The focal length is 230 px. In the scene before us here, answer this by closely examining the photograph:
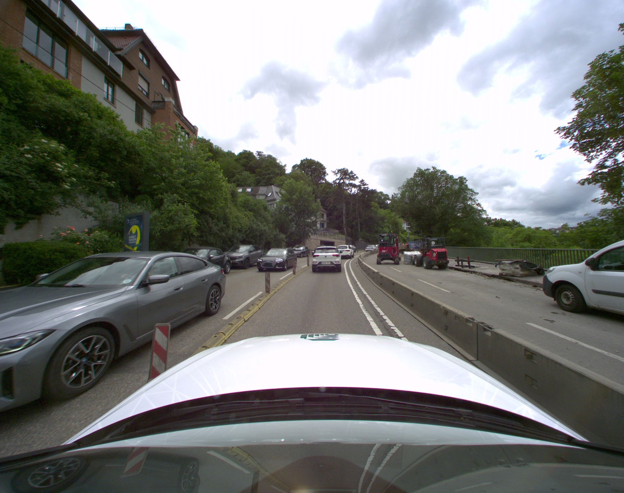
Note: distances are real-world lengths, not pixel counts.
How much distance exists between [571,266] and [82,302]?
29.5ft

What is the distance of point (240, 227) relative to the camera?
67.1ft

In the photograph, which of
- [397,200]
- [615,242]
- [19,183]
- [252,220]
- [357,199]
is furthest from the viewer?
[357,199]

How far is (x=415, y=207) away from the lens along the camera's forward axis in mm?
38025

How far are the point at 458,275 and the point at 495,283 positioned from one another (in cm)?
266

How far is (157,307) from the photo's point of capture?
11.6ft

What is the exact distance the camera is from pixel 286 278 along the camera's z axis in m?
11.0

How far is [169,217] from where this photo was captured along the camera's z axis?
1175 cm

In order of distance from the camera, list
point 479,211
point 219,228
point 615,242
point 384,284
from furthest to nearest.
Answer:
1. point 479,211
2. point 219,228
3. point 384,284
4. point 615,242

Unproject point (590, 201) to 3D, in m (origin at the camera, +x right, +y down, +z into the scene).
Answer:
(13.89, -2.18, 11.85)

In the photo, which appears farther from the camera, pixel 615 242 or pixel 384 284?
pixel 384 284

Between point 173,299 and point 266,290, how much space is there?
3.69 m

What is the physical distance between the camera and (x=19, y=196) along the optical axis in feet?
27.8

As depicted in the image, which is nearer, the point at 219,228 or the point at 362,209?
the point at 219,228

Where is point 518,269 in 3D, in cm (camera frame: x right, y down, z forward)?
(860, 100, 991)

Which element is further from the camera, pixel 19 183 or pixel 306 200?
pixel 306 200

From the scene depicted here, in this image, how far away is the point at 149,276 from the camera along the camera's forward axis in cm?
419

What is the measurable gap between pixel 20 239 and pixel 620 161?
2284 centimetres

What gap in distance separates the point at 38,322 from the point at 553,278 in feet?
30.3

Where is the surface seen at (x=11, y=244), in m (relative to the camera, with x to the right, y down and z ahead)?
(-10.24, -0.01, 7.83)

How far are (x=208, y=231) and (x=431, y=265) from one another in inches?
605

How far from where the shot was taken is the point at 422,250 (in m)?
16.5

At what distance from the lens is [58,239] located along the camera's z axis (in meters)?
9.00
